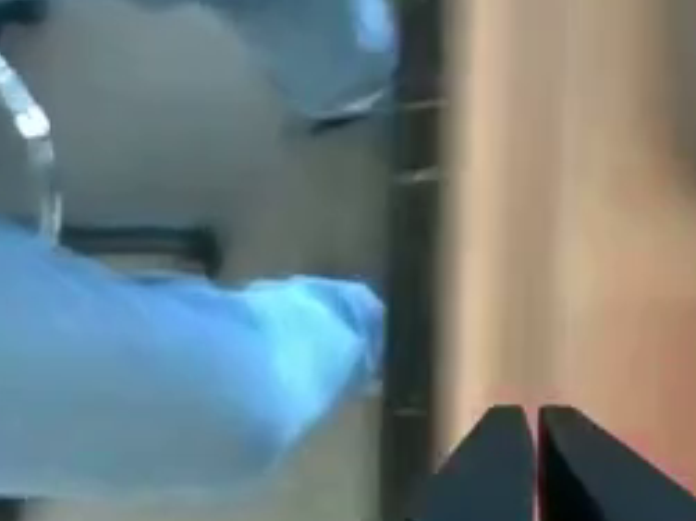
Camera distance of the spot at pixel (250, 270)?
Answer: about 43.2 inches
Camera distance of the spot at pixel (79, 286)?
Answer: about 20.6 inches
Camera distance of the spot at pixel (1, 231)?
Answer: about 20.9 inches
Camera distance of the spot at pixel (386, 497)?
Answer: about 9.2 inches
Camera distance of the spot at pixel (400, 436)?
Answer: about 9.3 inches
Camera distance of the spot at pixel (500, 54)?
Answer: about 9.6 inches
